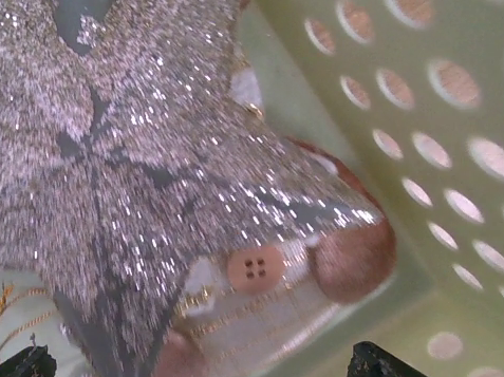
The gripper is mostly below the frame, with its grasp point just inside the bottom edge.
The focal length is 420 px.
### Is the silver glitter star at x=154, y=69 within 1 inch of the gripper's line of approach? (Y/N)
N

### Along the viewing direction, how far away is the silver glitter star at x=154, y=69 in inches? Just the number.
3

